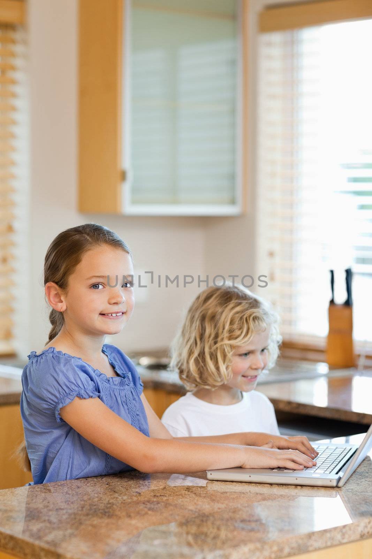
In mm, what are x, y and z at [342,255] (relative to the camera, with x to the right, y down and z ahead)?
(632, -98, 3146)

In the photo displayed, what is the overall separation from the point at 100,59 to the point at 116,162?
407 mm

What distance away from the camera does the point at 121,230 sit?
132 inches

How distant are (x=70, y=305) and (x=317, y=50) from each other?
2078 mm

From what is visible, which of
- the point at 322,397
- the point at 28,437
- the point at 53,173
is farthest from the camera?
the point at 53,173

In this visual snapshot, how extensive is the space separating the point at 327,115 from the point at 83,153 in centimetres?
100

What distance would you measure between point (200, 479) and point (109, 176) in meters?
1.80

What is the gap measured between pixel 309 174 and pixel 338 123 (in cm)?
24

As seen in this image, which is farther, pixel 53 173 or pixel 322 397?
pixel 53 173

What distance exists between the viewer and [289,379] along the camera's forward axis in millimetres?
2717

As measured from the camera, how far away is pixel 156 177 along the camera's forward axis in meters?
3.10

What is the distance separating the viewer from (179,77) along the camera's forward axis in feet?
10.3

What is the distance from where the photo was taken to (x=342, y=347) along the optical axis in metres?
2.98

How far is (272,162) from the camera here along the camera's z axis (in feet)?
11.0

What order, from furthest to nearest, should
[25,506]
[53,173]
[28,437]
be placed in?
1. [53,173]
2. [28,437]
3. [25,506]

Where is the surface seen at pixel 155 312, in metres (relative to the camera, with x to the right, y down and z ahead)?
(-0.14, 0.15, 3.49)

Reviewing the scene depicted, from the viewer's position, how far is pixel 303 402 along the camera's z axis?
7.58 feet

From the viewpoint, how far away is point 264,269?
11.1 feet

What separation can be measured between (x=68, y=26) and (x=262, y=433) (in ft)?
6.81

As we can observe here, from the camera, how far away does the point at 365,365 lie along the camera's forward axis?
297 centimetres

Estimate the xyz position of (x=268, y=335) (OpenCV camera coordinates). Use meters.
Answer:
(0.20, 0.14, 1.92)
